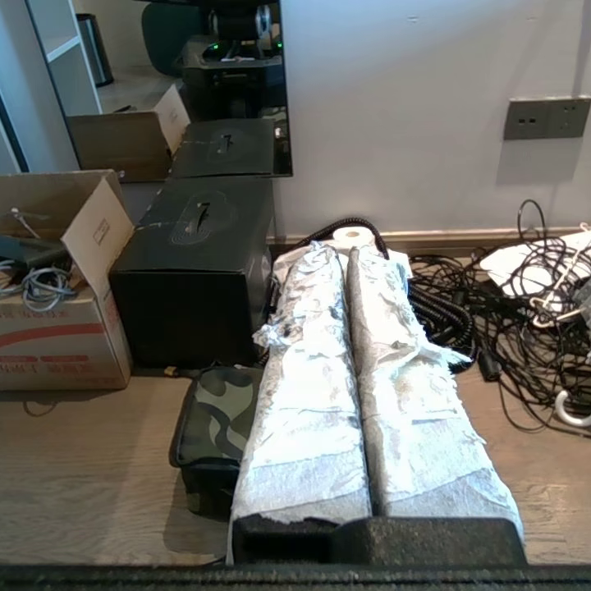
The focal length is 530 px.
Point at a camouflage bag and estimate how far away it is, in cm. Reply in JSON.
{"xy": [217, 415], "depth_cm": 77.1}
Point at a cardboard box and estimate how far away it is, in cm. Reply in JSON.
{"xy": [125, 142], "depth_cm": 133.8}
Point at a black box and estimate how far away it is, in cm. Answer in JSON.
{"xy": [191, 268], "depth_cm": 93.6}
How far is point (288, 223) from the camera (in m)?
1.32
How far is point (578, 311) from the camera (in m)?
1.05
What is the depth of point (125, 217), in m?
1.07
